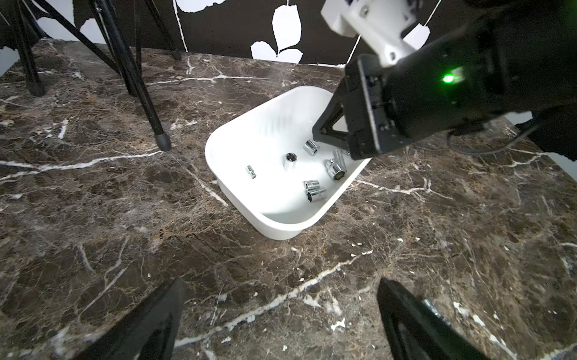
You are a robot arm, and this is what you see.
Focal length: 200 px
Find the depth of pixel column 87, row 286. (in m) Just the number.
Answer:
0.200
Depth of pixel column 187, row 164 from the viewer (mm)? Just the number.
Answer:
301
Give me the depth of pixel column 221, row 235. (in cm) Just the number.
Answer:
25.0
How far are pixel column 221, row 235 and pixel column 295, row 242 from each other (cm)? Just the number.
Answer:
9.3
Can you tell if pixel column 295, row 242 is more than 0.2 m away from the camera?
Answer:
Yes.
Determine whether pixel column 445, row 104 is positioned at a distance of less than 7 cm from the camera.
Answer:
No.
